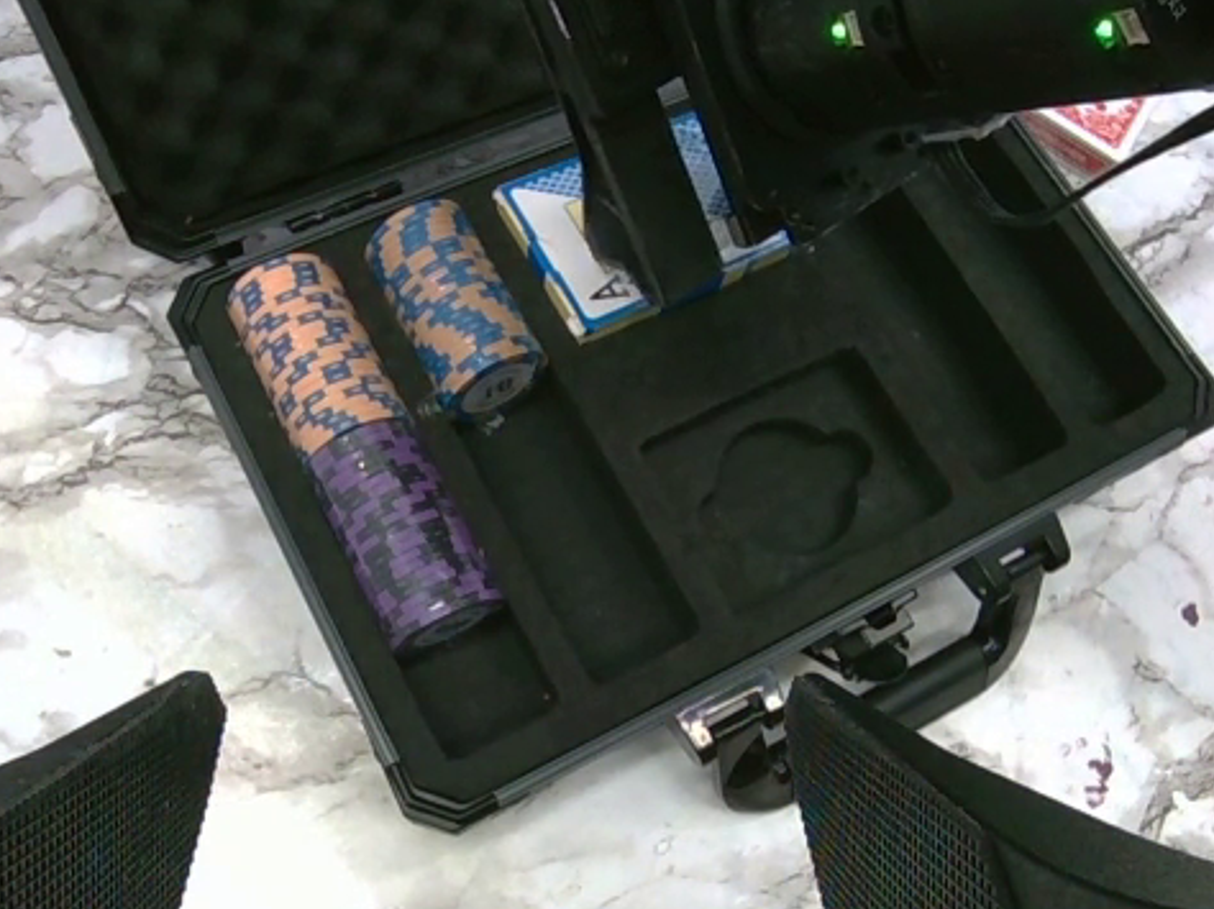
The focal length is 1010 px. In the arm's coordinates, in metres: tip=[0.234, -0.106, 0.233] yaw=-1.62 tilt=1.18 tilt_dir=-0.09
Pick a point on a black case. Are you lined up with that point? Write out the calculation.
Black case: at (723, 492)
Where the gripper would land if lowered straight down: (468, 790)
Offset right in the image ≈ 0.088 m
Offset up in the image ≈ 0.105 m
Image right, in the arm's axes = (cos(yaw), sin(yaw)) = (cos(-1.62), sin(-1.62)) = (-0.049, -0.999)
Image up, in the arm's axes = (-sin(yaw), cos(yaw)) = (0.999, -0.049)
Move = offset right * image right + offset up * image up = 0.088 * (-0.049, -0.999) + 0.105 * (0.999, -0.049) = (0.101, -0.093) m
Goal = tip + move = (0.234, -0.106) + (0.101, -0.093) = (0.335, -0.199) m
Length of the move = sqrt(0.101^2 + (-0.093)^2) = 0.137 m
Lined up (within 0.02 m)? 0.137 >= 0.02, so no
